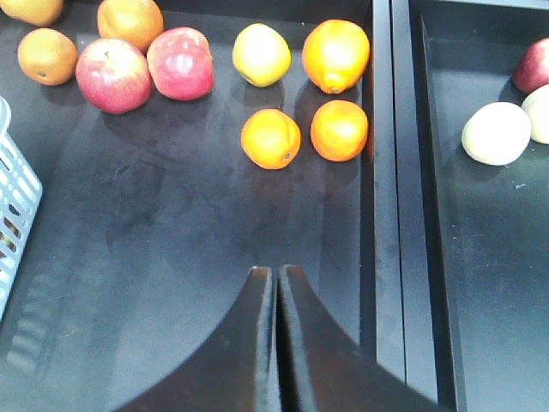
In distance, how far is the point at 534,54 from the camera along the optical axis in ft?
1.969

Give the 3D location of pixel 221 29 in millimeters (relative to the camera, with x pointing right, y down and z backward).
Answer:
(-90, -269, -702)

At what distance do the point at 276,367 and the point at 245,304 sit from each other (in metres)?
0.027

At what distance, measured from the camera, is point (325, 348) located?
77 mm

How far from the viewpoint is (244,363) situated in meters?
0.071

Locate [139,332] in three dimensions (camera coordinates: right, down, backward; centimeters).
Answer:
(-14.3, 14.6, -44.6)

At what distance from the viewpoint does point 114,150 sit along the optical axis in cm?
56.9

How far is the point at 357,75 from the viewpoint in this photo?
1.936 ft

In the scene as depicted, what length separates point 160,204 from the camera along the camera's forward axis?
527 millimetres

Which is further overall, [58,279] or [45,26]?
[45,26]

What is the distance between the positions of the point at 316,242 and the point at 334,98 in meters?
0.232

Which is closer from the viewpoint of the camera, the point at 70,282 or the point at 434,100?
the point at 70,282

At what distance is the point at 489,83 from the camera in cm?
64.4

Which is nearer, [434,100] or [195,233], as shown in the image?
[195,233]

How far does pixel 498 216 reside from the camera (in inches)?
20.74

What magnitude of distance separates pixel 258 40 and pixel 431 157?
27.3 centimetres

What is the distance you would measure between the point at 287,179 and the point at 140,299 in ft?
0.742

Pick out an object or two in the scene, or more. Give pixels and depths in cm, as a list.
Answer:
- basket (15, 207): 45.6 cm
- raised tray wall (383, 172): 47.9 cm
